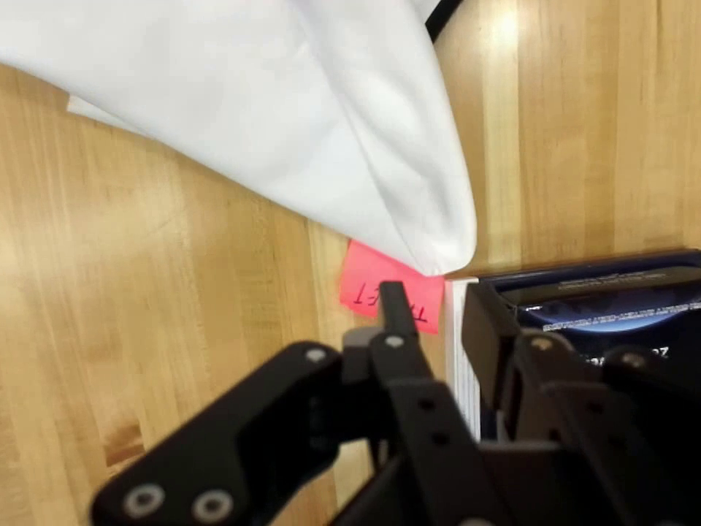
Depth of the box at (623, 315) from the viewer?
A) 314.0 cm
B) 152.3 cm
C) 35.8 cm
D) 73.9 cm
C)

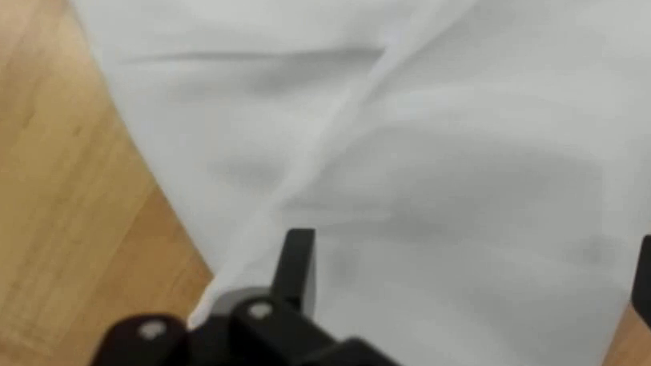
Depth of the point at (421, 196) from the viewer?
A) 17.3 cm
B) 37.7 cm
A)

